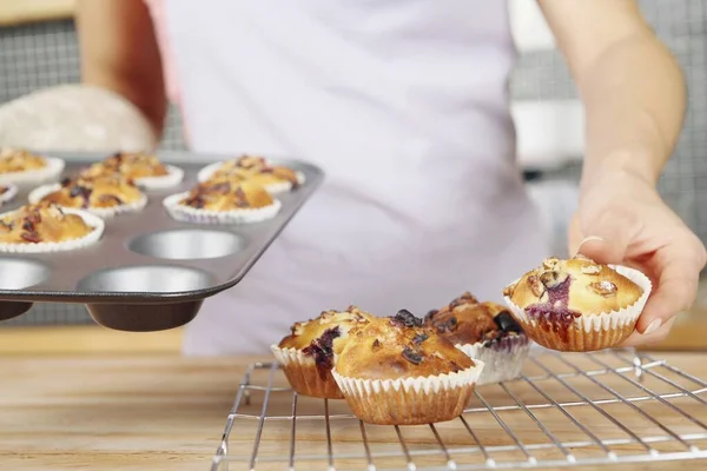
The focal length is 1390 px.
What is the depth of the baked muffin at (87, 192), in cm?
83.3
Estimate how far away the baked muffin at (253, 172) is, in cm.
86.6
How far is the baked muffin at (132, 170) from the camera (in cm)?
89.4
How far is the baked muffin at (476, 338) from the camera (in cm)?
72.2
